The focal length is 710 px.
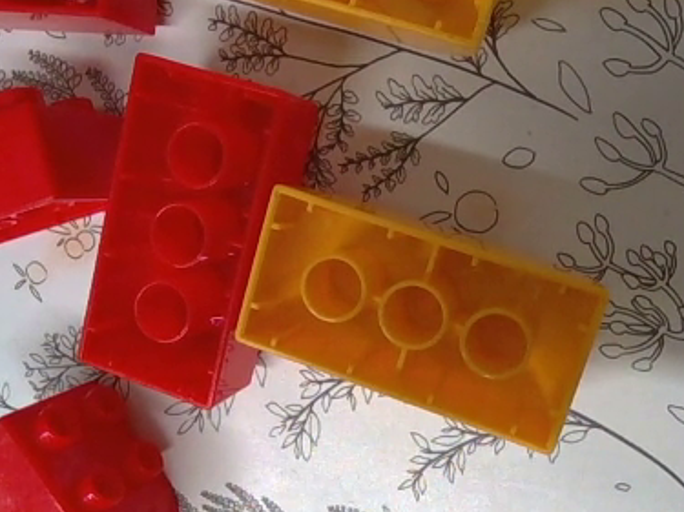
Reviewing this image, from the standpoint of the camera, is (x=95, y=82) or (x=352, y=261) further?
(x=95, y=82)

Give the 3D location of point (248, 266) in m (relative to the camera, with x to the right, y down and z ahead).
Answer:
(-0.017, 0.002, 0.138)

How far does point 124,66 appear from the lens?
0.550ft

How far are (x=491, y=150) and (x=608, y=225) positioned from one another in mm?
28

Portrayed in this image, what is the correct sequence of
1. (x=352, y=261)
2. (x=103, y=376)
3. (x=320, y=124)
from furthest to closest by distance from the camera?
(x=103, y=376) > (x=320, y=124) > (x=352, y=261)

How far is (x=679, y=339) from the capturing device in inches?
5.37

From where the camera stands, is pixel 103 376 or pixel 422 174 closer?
pixel 422 174

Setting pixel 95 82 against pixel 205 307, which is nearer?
pixel 205 307

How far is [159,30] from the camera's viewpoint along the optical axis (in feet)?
0.539

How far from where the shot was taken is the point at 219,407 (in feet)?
0.552

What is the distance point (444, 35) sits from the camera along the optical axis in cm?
12.3

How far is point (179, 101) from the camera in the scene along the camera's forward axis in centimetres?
14.0

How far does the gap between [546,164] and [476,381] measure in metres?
0.046

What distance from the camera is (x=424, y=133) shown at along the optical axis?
148 millimetres

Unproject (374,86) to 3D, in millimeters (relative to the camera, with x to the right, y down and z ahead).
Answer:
(7, -35, 151)

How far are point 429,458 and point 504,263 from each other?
0.177 ft

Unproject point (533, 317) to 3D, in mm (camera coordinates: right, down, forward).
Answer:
(34, 11, 124)

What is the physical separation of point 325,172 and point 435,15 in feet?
0.139

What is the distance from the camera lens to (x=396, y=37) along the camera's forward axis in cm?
14.8

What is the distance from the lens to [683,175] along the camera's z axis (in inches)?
5.27

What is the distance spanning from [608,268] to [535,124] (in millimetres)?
32

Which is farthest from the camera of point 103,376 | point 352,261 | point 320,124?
point 103,376

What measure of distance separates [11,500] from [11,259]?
0.200 feet
